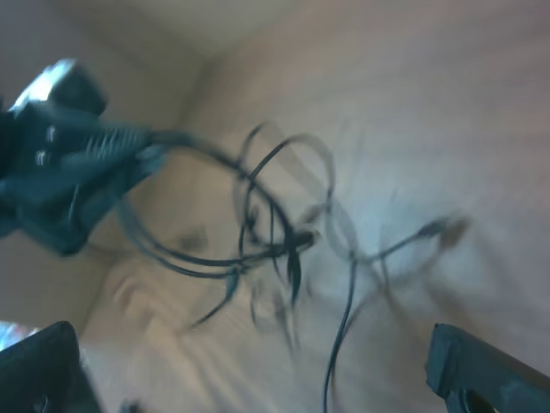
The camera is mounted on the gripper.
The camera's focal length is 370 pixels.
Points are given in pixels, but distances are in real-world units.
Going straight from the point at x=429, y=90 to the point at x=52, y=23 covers 82.9 cm.
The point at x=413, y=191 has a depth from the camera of 33.8 cm.
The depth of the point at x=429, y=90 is 37.5 cm.
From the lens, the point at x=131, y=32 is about 88.7 cm away.
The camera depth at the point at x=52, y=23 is 79.8 cm.
